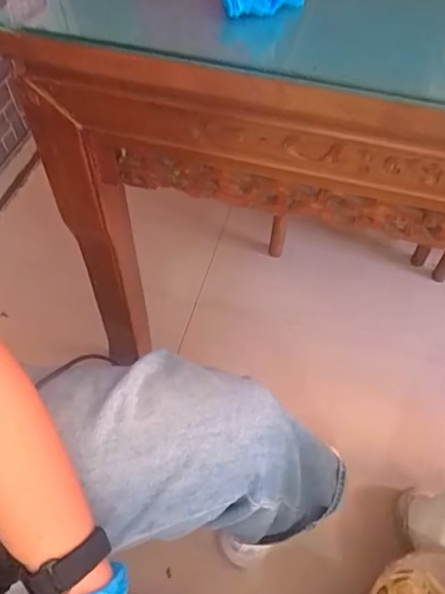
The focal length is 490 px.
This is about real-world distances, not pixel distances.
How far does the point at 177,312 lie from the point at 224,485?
1.991 feet

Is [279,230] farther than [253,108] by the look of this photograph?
Yes

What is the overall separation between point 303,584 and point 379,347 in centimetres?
46.7

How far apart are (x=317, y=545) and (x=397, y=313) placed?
0.500m

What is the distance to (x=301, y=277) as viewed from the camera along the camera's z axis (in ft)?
3.671

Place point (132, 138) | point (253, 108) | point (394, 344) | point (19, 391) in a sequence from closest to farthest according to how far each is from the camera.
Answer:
point (19, 391), point (253, 108), point (132, 138), point (394, 344)

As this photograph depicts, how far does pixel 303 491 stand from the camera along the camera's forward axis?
2.166ft

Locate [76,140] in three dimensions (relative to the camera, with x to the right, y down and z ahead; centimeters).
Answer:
(-15.5, -16.6, 51.3)

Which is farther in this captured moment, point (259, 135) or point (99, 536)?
point (259, 135)

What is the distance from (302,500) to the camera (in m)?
0.677

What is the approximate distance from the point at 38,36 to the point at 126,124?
0.107m

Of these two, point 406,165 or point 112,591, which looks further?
point 406,165

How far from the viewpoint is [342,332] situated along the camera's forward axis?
1.043 m

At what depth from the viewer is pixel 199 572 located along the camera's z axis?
0.815 m

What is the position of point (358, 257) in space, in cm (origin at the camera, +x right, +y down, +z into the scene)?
(32.2, -9.5, 114.2)

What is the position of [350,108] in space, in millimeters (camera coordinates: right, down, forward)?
(105, -155, 393)

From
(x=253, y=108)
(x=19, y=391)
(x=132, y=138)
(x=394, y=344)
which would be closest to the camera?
(x=19, y=391)

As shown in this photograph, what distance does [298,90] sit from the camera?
15.23 inches

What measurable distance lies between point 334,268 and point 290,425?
0.658m

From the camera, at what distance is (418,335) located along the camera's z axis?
104.1 centimetres

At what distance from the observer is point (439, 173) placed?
0.433 meters

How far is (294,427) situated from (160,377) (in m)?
0.171

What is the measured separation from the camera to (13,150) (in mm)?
1195
